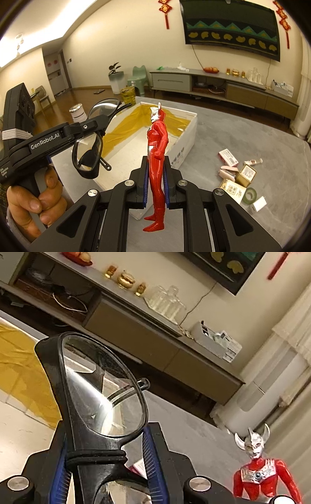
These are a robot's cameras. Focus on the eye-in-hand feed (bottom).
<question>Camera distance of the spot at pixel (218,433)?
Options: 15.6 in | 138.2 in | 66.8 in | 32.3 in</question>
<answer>32.3 in</answer>
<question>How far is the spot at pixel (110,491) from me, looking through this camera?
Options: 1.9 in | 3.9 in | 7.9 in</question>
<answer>3.9 in</answer>
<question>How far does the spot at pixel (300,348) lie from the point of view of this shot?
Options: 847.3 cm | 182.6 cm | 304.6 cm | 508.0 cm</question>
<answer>182.6 cm</answer>
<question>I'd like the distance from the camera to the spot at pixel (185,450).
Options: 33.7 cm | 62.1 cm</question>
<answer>62.1 cm</answer>
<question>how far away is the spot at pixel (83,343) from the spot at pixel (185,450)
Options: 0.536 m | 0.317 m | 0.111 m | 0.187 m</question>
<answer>0.536 m</answer>
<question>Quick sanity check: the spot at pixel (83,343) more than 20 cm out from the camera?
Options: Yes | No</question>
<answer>No</answer>
